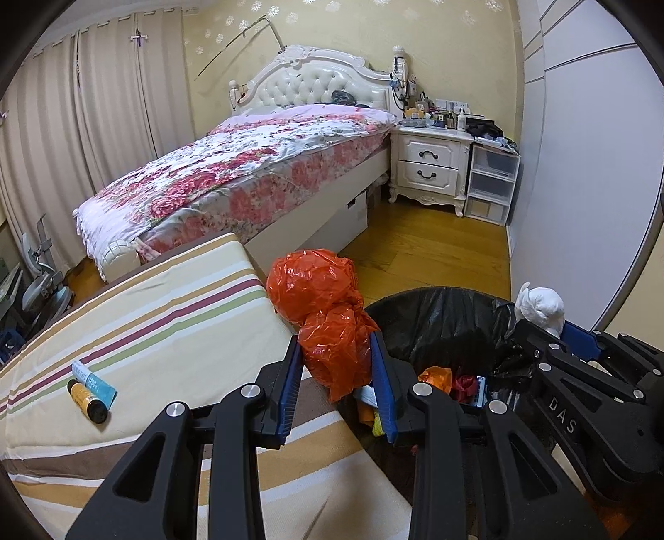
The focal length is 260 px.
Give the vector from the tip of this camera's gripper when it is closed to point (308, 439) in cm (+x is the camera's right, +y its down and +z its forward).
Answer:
(-1.6, 6.2, 0.1)

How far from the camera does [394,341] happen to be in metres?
0.31

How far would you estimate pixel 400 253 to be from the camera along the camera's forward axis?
1298 millimetres

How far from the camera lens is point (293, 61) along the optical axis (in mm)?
1611

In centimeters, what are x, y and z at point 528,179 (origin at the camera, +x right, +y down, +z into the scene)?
(101.8, -52.5, 97.6)

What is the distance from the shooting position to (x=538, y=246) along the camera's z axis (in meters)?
0.72

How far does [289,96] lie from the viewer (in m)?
1.85

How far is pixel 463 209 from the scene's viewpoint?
152.8 cm

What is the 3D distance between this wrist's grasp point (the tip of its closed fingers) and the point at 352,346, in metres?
0.03

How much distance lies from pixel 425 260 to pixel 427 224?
380 mm

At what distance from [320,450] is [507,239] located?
165.7 centimetres

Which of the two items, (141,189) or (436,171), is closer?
(141,189)

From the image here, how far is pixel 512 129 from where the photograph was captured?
1.28 m

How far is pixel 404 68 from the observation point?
132.4 centimetres

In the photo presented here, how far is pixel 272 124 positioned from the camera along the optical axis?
1.53m

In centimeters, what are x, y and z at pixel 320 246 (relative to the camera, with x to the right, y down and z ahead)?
(-7.1, -15.2, 116.8)

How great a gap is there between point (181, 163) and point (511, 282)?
64.88 inches

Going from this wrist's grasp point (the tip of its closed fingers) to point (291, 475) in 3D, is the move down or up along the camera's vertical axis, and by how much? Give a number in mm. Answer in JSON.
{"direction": "down", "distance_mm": 79}

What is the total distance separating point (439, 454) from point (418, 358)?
0.910ft

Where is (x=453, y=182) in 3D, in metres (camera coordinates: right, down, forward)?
(0.751, -0.617, 1.417)

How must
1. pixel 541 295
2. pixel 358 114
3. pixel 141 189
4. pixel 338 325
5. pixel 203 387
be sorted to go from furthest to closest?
pixel 358 114, pixel 141 189, pixel 203 387, pixel 541 295, pixel 338 325

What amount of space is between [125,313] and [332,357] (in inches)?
11.16

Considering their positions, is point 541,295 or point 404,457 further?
point 404,457

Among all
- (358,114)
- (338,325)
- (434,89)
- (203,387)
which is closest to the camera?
(338,325)

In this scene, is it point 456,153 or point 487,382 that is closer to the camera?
point 487,382

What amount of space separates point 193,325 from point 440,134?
1.60 meters

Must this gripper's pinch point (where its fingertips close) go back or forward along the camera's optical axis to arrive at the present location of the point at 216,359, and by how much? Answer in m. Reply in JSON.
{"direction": "forward", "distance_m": 0.048}
